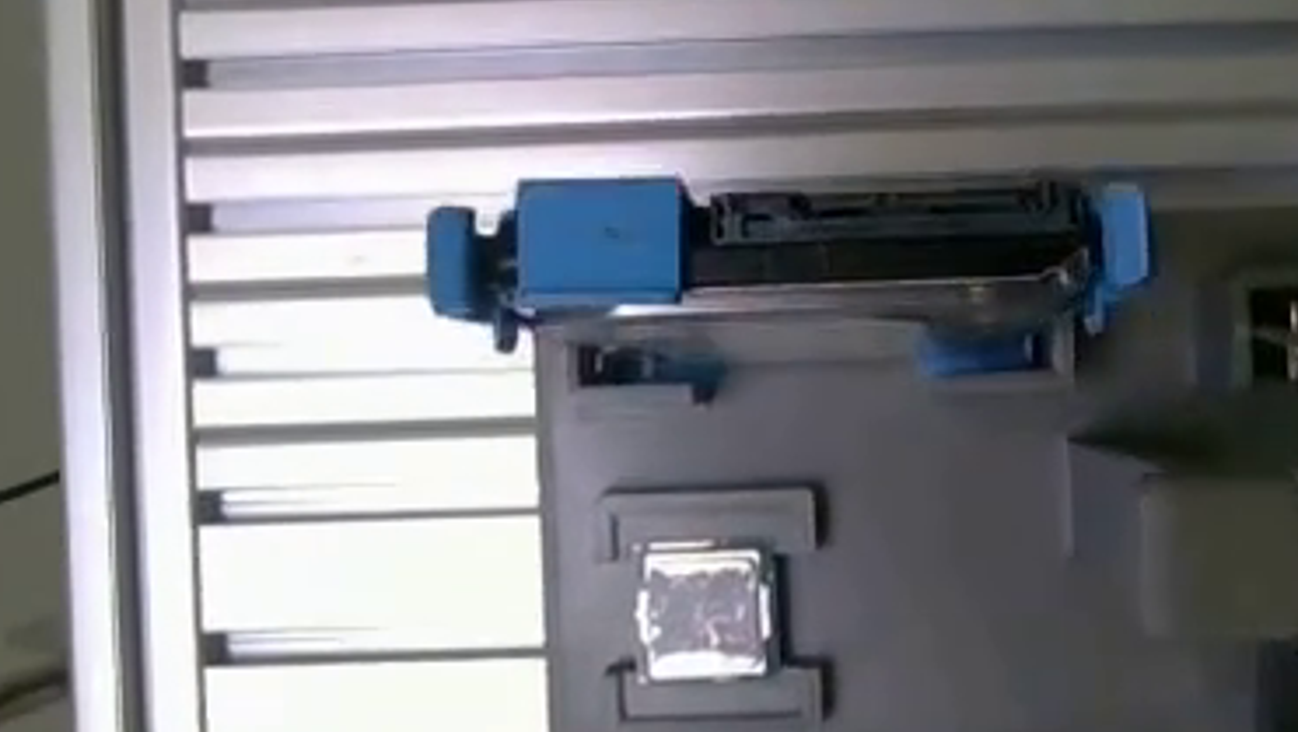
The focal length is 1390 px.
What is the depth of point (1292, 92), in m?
0.377
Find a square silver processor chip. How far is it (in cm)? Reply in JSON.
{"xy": [708, 597], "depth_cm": 36.0}
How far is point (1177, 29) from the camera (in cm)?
37.7
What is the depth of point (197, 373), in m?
0.380
